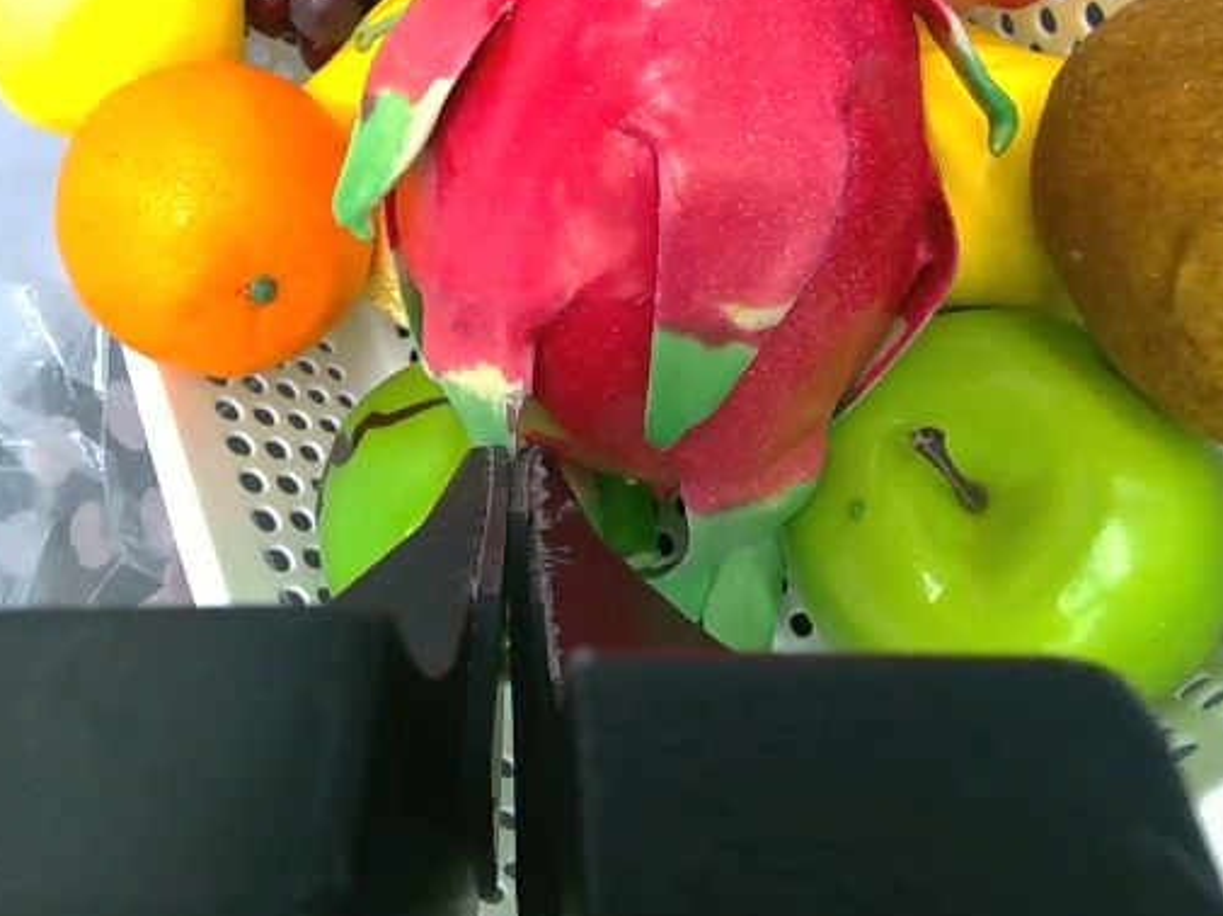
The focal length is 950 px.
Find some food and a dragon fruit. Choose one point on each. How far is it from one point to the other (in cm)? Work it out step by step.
Food: at (1168, 139), depth ≈ 12.3 cm
Dragon fruit: at (640, 117), depth ≈ 12.2 cm
Difference in the image plane ≈ 7.0 cm
Depth difference = 12.3 - 12.2 = 0.1 cm
Distance = √(difference in the image plane² + depth difference²) = √(7.0² + 0.1²) = 7.0 cm
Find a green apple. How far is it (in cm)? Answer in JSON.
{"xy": [1006, 502], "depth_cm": 15.9}
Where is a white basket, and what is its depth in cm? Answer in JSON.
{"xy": [238, 444], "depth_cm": 25.2}
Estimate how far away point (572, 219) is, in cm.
12.6
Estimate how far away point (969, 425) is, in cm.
16.2
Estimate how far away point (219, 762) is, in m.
0.031
